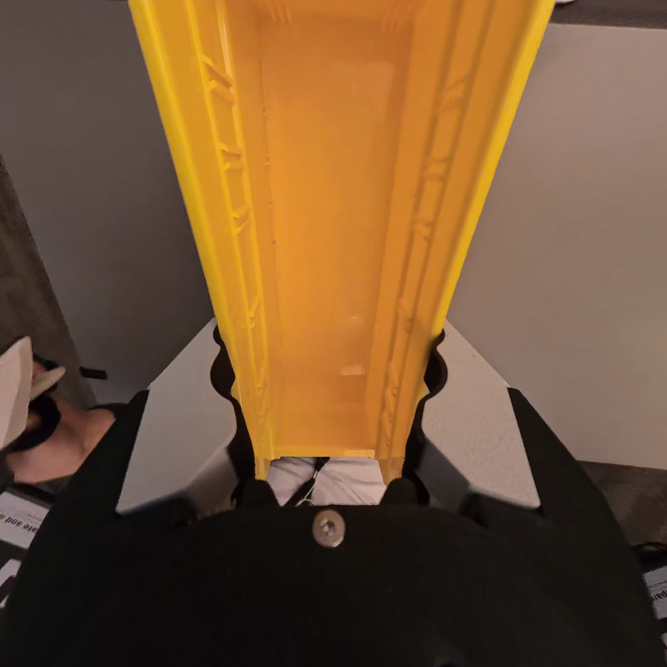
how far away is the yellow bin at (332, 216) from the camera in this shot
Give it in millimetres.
187 mm
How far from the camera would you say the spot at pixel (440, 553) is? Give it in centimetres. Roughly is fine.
5 cm
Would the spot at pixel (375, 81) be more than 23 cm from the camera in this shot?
no
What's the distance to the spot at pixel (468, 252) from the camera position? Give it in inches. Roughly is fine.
15 in
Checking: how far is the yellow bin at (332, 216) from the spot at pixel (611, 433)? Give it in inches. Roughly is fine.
25 in
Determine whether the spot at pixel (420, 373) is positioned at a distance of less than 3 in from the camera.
no
